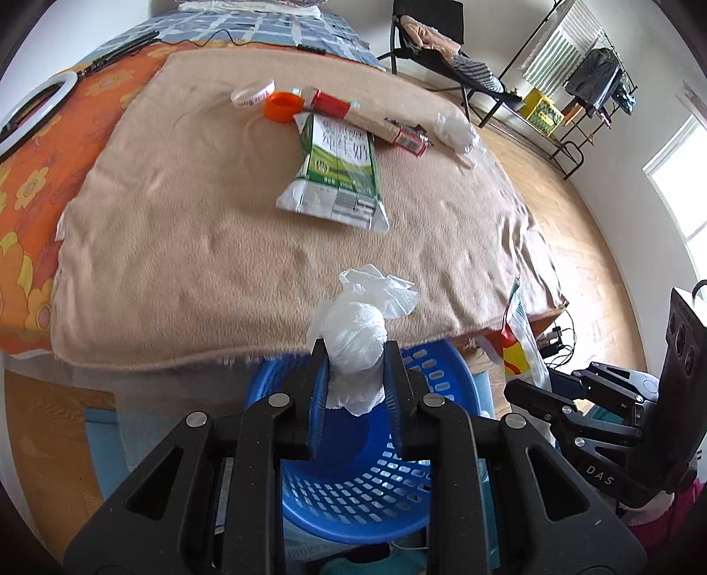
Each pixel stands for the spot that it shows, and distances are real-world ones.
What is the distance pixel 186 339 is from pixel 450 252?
0.248m

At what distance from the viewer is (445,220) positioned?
0.287 metres

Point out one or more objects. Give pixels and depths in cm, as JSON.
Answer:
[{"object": "blue perforated laundry basket", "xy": [354, 500], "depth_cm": 25.5}, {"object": "wadded white tissue ball", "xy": [354, 336], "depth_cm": 10.9}, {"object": "green-and-white milk carton", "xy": [338, 173], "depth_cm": 21.5}, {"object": "orange cap", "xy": [283, 106], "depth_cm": 24.8}]

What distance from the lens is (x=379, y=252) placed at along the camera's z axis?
233mm

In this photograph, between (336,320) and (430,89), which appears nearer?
(336,320)

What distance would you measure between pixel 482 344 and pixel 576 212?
7.000 ft

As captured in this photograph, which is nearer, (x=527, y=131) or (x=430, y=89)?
(x=430, y=89)

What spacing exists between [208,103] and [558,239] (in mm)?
1614

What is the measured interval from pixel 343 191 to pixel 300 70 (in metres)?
0.320

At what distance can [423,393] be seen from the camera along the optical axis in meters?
0.082

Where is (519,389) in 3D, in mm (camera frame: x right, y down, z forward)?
(102, 68, 136)

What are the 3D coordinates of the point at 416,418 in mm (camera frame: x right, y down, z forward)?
(19, 42, 72)

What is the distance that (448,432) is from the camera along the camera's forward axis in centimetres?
6.1

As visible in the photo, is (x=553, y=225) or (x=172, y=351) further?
(x=553, y=225)

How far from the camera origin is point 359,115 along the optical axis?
240 mm

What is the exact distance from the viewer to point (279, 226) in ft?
0.676

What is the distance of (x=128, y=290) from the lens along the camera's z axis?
139 millimetres

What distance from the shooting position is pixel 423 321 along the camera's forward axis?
220mm
